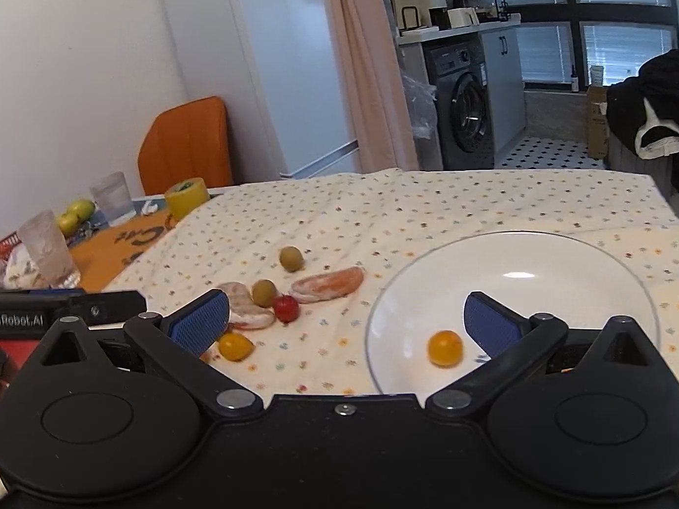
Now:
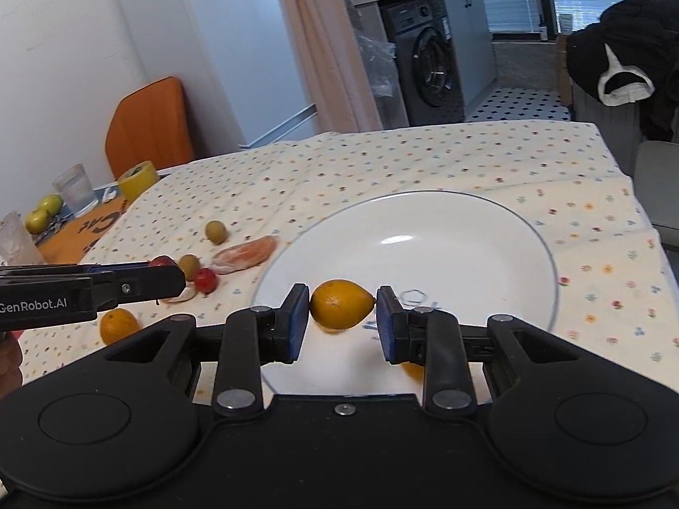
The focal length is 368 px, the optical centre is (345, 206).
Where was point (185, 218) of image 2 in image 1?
[248, 241]
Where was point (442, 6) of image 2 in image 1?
[481, 52]
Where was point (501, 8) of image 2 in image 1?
[535, 57]
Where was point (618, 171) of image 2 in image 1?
[678, 220]
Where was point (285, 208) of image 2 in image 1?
[365, 241]
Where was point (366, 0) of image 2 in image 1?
[411, 41]
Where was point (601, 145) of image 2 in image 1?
[659, 196]
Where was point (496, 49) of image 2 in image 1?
[527, 98]
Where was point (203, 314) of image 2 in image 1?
[286, 344]
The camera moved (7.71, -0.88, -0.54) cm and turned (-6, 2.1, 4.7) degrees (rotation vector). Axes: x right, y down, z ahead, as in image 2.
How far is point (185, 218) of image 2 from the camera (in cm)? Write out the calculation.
In image 1: (248, 241)
Lens distortion: too large to triangulate
Depth by eye ~ 47.9 cm
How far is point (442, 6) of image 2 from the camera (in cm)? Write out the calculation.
In image 1: (481, 52)
Lens distortion: too large to triangulate
Depth by eye ~ 179.4 cm
